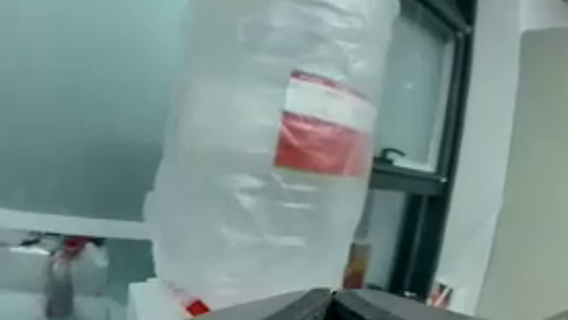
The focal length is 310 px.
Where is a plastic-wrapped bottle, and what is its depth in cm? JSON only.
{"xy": [255, 205], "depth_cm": 28.5}
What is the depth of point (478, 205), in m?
1.27
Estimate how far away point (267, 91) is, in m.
0.29
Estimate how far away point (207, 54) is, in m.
0.30
